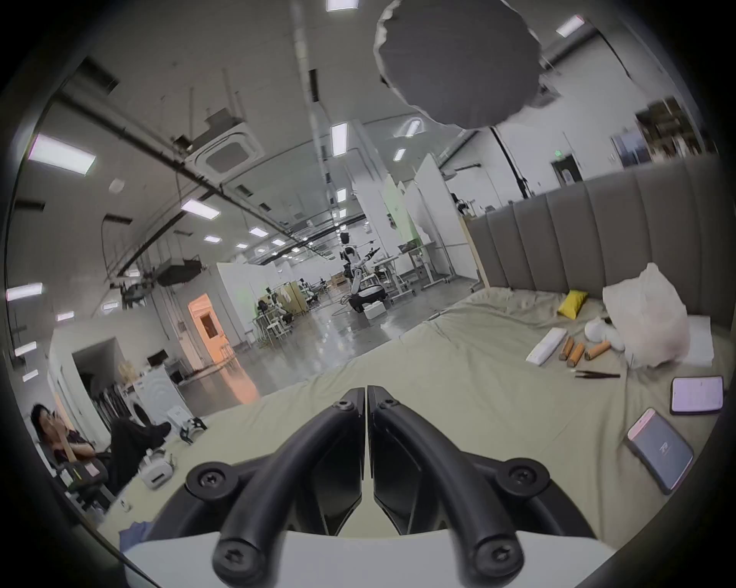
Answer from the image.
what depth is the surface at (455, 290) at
In camera coordinates, the surface at (455, 290) has a depth of 287.4 centimeters.
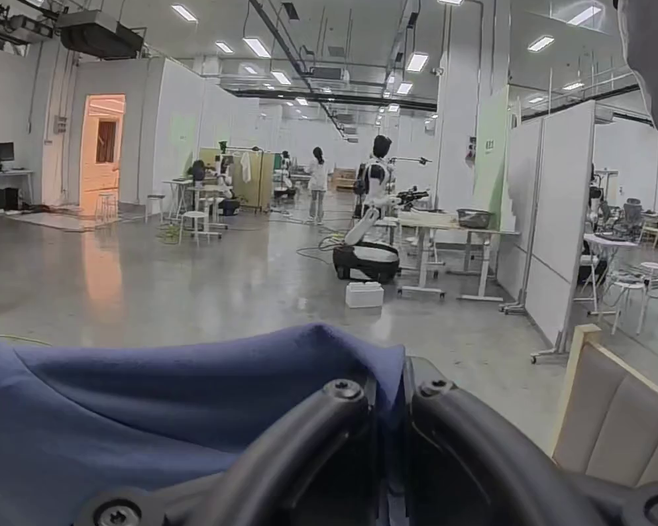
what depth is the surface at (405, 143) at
In camera coordinates, the surface at (405, 143) has a depth of 645.2 centimeters.
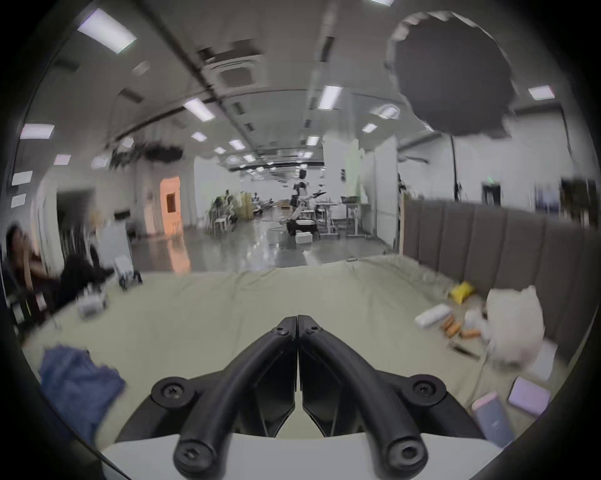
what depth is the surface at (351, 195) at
In camera coordinates, the surface at (351, 195) has a depth of 389.7 centimeters.
